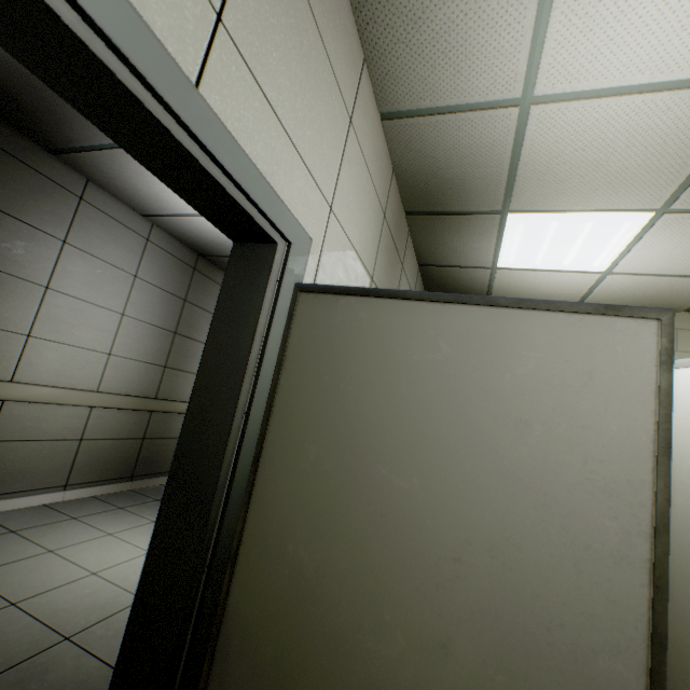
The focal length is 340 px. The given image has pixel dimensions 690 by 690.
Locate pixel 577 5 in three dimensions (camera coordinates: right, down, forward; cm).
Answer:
(94, -138, 140)

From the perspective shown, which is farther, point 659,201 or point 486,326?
point 659,201

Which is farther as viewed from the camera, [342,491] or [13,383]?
[13,383]

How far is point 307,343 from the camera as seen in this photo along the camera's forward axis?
1290 mm

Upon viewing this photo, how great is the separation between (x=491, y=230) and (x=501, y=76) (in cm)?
142

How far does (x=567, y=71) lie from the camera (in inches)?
64.9

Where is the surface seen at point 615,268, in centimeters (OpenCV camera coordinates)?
(252, -71, 322)

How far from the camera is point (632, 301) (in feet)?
12.4

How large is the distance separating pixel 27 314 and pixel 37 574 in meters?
2.21

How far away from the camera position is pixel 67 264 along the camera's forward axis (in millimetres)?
3479

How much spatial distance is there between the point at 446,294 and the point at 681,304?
4052 mm

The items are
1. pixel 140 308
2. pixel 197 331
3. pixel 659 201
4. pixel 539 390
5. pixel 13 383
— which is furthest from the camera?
pixel 197 331

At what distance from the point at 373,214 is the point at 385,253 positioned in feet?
1.41

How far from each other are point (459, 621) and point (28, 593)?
110 inches

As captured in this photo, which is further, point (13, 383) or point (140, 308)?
point (140, 308)

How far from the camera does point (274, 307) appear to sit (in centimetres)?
126

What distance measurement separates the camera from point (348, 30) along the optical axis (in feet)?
5.15

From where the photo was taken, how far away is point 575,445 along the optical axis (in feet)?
3.13

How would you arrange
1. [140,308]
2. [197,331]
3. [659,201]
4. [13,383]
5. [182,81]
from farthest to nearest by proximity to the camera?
[197,331]
[140,308]
[13,383]
[659,201]
[182,81]

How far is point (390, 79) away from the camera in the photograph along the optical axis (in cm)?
186

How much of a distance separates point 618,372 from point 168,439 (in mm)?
5338

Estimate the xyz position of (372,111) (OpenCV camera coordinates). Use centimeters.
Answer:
(16, -134, 198)

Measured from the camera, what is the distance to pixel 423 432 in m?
1.09
